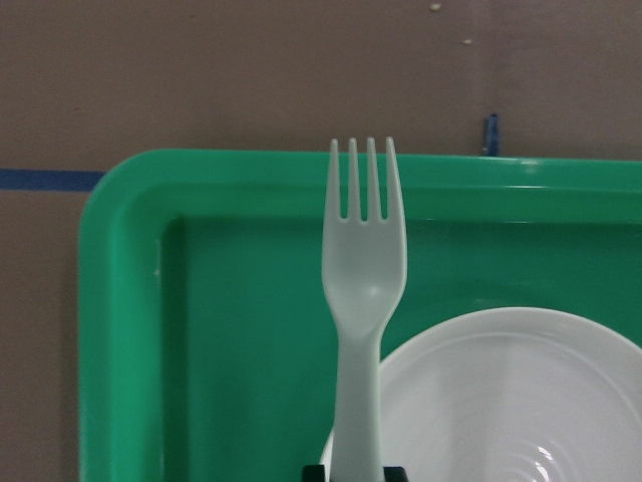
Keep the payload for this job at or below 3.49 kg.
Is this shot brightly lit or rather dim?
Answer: It is rather dim, with muted light.
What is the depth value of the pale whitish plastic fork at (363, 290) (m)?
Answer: I'd estimate 0.143 m.
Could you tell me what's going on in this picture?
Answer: A pale plastic fork is held upright in front of a green tray with a white plate in it, all above a brownish surface.
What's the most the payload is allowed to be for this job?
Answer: 3.49 kg
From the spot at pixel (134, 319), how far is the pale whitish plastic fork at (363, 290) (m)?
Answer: approx 0.111 m
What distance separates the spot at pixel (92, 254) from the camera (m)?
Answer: The camera is 0.186 m from the spot at pixel (92, 254).
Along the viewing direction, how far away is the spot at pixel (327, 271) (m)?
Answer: Estimated at 0.145 m.
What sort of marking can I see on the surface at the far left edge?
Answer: There is a dark blue stripe running across it.
